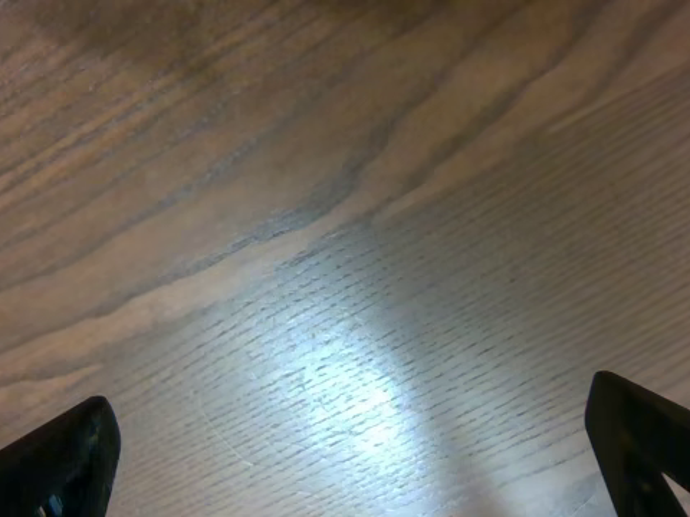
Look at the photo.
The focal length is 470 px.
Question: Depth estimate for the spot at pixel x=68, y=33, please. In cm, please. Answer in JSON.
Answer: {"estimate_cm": 16.2}

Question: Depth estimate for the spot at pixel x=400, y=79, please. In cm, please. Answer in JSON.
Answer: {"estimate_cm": 17.5}

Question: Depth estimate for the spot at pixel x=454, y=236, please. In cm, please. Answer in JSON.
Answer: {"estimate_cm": 19.8}

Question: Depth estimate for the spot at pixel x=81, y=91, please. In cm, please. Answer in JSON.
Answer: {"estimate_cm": 16.8}

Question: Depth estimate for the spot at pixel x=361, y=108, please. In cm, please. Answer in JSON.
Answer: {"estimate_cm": 17.8}

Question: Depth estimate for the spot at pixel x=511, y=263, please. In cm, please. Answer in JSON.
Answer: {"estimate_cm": 20.4}

